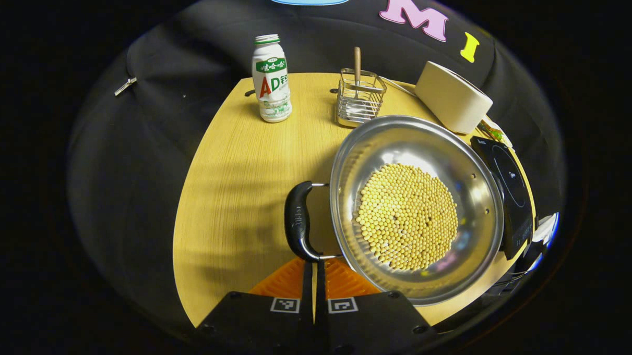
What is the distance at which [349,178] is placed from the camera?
0.20 metres

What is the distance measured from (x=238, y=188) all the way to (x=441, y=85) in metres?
0.54

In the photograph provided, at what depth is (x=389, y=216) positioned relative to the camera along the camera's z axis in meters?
0.20

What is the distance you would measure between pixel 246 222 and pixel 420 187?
25.0 cm

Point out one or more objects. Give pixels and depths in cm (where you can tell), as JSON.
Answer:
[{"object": "black induction cooktop", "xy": [510, 188]}, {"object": "white toaster", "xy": [453, 95]}, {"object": "wooden table", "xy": [231, 196], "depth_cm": 20.5}, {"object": "steel pot", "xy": [417, 144], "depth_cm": 22.9}, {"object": "wire basket", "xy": [358, 95]}, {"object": "white drink bottle", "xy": [272, 82], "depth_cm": 21.0}]

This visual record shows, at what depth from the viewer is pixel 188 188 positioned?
201 millimetres

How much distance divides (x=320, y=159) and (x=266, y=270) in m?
0.19

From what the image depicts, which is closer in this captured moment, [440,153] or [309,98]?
[440,153]

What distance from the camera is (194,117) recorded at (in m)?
0.48

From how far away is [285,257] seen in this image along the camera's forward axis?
0.17 metres

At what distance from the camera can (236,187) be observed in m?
0.21

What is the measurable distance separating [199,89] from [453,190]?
2.534 feet

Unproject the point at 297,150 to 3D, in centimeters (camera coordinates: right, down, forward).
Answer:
(-2.9, -4.8, 25.8)

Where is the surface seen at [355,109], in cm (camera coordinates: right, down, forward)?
(6.8, -13.4, 26.4)

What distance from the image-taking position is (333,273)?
3.97 inches

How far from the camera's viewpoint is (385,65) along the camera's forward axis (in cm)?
49.8

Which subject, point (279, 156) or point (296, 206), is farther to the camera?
point (279, 156)

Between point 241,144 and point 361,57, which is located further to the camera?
point 361,57
